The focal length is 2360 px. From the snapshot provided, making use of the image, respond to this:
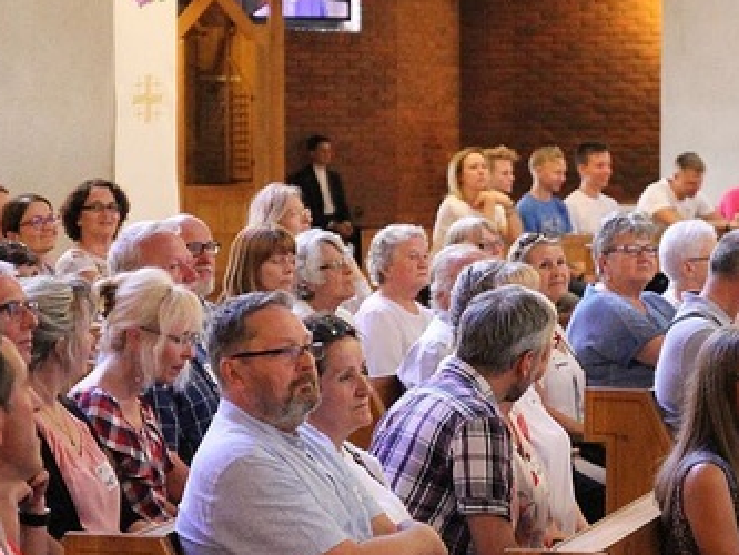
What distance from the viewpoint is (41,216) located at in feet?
27.1

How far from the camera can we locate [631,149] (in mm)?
20672

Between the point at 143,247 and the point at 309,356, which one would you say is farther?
the point at 143,247

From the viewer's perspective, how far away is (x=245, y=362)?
431 centimetres

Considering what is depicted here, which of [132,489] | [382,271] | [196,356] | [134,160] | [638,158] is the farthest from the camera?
[638,158]

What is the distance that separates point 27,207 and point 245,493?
4.25 m

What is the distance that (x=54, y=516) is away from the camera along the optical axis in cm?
480

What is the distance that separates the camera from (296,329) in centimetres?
435

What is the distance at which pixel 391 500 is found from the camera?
4.82 m

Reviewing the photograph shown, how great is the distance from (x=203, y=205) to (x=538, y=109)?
555cm

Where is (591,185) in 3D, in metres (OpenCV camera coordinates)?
(1.30, -0.54, 13.82)

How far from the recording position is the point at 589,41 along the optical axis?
20533 mm

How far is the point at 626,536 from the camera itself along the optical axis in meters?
4.40

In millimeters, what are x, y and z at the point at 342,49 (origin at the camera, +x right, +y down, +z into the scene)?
(-213, -1831, 19049)

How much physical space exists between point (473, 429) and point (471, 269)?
168 centimetres

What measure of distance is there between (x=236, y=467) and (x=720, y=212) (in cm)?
1009

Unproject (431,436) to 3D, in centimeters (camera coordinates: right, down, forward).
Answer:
(13, 33, 497)

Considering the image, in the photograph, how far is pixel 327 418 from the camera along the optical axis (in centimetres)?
472

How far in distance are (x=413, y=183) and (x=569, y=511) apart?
556 inches

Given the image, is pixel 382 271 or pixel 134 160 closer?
pixel 382 271

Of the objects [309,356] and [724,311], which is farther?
[724,311]

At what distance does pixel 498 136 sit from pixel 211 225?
535 centimetres

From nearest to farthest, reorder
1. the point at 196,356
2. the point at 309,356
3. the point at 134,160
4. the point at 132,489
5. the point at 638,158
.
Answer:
the point at 309,356, the point at 132,489, the point at 196,356, the point at 134,160, the point at 638,158
